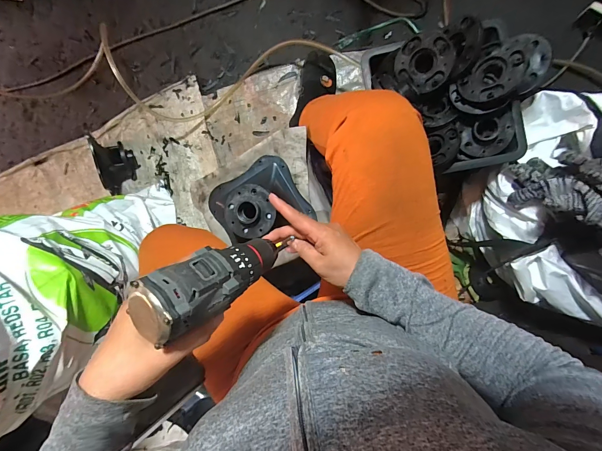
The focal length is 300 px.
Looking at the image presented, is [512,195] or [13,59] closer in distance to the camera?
[512,195]

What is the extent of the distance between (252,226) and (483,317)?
1.210 feet

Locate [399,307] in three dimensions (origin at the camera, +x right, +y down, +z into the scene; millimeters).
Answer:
(112, 94, 345)

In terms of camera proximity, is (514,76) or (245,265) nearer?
(245,265)

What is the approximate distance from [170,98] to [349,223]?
0.754 metres

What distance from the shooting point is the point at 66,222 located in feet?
2.003

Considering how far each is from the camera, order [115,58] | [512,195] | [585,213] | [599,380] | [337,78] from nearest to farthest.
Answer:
[599,380]
[585,213]
[512,195]
[337,78]
[115,58]

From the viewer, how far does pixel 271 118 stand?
2.794 feet

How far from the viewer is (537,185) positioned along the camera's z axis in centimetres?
53.1

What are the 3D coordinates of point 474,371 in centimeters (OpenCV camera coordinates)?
(18.4, 15.5, 32.1)

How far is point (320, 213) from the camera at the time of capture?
0.594 m

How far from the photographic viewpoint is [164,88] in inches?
35.47

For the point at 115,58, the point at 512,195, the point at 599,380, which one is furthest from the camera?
the point at 115,58

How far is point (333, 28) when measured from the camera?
0.833 meters

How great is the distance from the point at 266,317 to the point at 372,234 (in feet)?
0.800

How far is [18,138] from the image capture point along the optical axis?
1.012 m

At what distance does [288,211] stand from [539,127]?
0.580 meters

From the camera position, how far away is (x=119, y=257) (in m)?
0.621

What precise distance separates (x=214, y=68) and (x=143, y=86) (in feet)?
0.776

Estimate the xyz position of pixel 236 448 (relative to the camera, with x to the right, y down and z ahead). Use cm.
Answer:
(-4.2, 14.8, 20.0)

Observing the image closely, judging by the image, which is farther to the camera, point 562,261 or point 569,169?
point 562,261

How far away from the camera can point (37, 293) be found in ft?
1.561

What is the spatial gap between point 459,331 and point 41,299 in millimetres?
595
